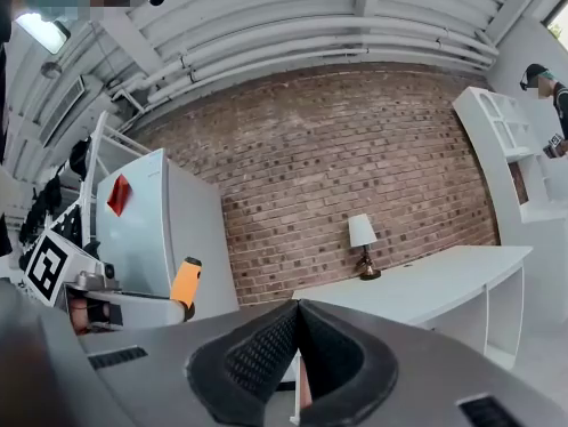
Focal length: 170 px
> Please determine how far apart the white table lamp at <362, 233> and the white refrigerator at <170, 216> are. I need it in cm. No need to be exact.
98 centimeters
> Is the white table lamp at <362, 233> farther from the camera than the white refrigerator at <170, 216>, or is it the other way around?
the white table lamp
